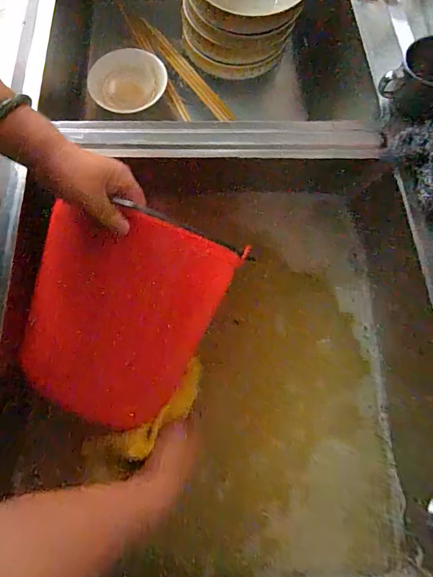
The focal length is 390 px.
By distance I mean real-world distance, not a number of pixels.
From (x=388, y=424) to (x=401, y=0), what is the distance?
585 millimetres

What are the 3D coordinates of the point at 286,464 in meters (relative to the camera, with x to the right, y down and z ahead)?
(0.072, 0.188, 0.603)

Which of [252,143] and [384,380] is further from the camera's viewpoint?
[384,380]

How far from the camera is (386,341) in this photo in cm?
61.5

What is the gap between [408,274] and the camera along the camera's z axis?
0.588 meters

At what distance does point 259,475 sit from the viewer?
0.592 m

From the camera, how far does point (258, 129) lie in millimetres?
478

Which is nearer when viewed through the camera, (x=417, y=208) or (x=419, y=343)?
(x=417, y=208)

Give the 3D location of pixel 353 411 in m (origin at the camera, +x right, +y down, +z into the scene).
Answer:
(0.162, 0.129, 0.623)

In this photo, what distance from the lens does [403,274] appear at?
59.0cm

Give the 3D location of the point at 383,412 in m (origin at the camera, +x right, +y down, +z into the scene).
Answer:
(0.197, 0.128, 0.622)

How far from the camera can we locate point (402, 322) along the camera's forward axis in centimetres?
60.3

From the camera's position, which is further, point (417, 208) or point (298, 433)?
point (298, 433)

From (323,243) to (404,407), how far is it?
21.4 centimetres

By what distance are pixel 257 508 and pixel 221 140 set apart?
42.9 centimetres

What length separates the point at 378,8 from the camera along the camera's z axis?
21.66 inches

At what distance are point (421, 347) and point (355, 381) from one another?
93mm

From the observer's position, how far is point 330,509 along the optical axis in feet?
1.984

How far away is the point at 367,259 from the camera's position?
0.597 m

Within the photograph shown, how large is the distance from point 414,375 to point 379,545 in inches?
7.45

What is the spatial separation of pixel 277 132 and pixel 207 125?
0.287 ft
